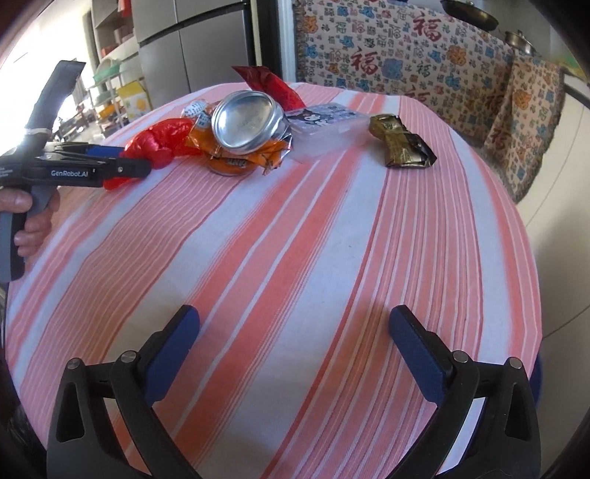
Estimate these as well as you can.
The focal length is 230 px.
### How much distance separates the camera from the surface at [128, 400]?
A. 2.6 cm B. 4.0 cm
B.

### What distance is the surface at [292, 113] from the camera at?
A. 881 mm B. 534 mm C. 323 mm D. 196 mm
D.

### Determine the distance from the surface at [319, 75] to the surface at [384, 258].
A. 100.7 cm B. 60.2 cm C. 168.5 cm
A.

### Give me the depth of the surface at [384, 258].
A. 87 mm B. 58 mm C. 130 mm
C.

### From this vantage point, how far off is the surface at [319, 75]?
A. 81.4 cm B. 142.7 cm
A.

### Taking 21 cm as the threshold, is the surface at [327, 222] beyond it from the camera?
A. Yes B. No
B.

